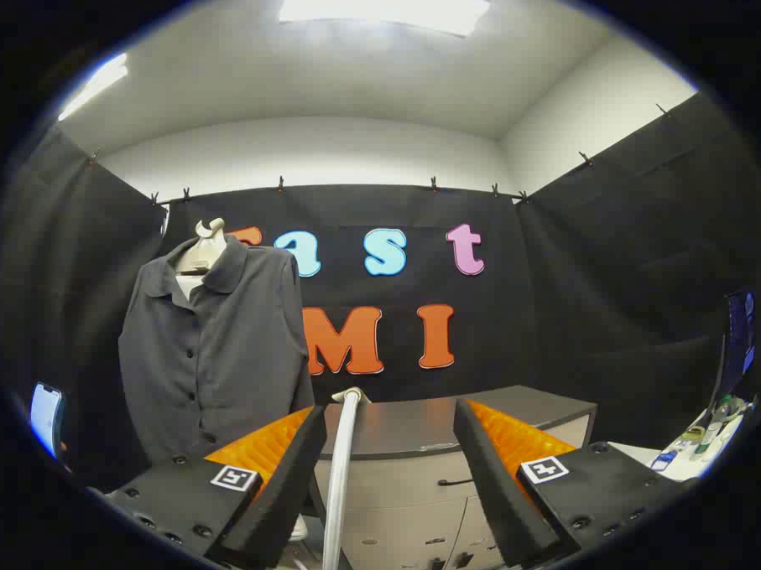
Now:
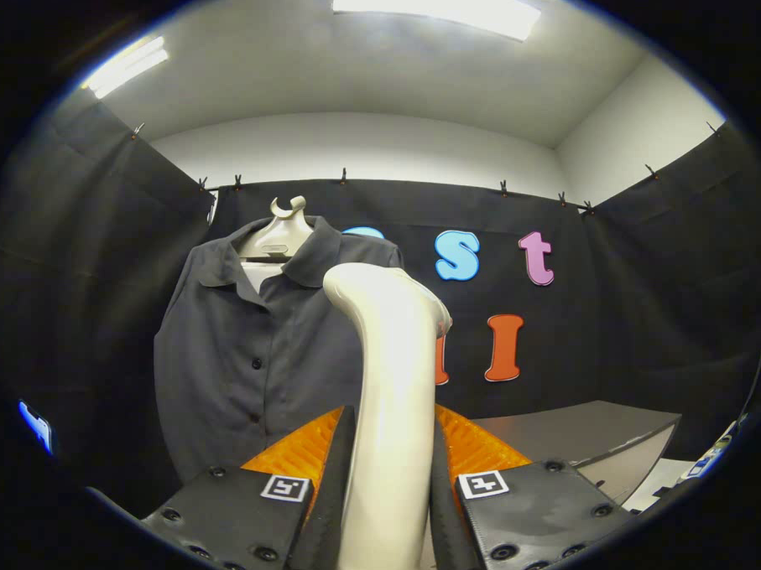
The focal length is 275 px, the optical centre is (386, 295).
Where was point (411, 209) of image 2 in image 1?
[343, 211]
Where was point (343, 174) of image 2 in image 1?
[280, 182]
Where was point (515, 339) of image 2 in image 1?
[446, 327]
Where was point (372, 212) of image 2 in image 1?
[306, 216]
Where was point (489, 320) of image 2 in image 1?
[418, 311]
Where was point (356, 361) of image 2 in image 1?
[257, 349]
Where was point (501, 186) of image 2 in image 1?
[431, 182]
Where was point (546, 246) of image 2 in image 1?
[475, 237]
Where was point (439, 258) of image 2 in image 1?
[367, 255]
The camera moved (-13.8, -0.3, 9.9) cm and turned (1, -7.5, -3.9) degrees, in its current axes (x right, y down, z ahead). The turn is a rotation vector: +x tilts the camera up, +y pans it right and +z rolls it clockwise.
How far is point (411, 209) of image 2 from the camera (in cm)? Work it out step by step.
Same point in image 1: (343, 211)
Lens distortion: too large to triangulate
Estimated depth ≈ 121.0 cm
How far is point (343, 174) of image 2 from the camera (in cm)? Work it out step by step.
Same point in image 1: (280, 182)
Lens distortion: too large to triangulate
Estimated depth ≈ 126.5 cm
